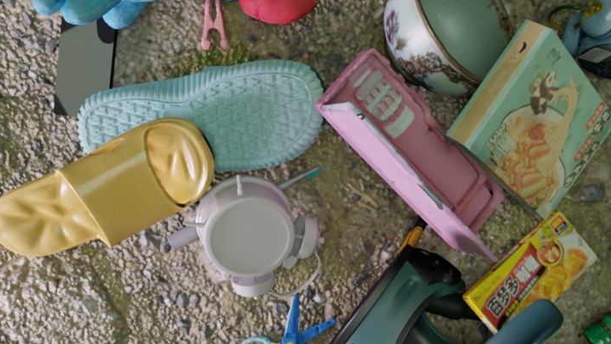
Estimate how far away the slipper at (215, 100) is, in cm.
85.3
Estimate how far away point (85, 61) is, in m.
0.852
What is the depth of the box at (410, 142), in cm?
81.9
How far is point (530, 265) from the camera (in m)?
0.900
